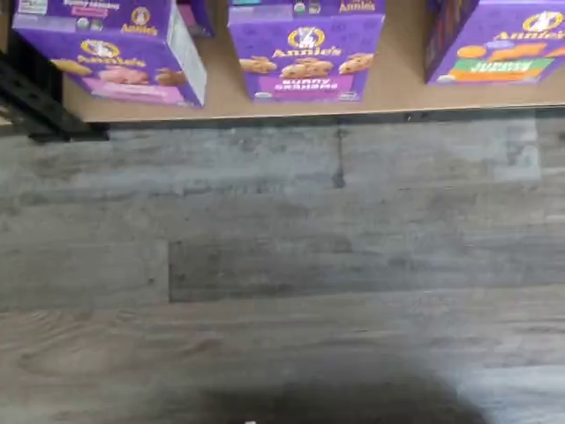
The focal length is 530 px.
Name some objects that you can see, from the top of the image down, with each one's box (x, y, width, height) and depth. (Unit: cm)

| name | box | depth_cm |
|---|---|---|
| purple snack box | [12, 0, 195, 107] | 49.7 |
| purple snack box | [229, 0, 156, 102] | 52.2 |
| purple snack box | [426, 0, 139, 84] | 53.9 |

